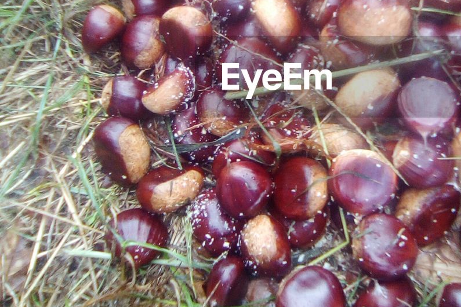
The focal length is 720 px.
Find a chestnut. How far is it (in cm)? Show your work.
Location: (375, 16)
Edges: (338, 13), (411, 20)
Apparent size = sqrt((411 - 338)**2 + (20 - 13)**2) = 73 px
Actual size ~ 3.2 cm
Depth = focal length * actual size / apparent size = 720 * 3.2 / 73 = 31.6 cm
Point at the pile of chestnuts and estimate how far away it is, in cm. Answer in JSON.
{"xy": [312, 4], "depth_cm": 34.1}
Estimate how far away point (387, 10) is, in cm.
31.1
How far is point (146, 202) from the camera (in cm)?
32.1
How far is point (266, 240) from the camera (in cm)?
30.4
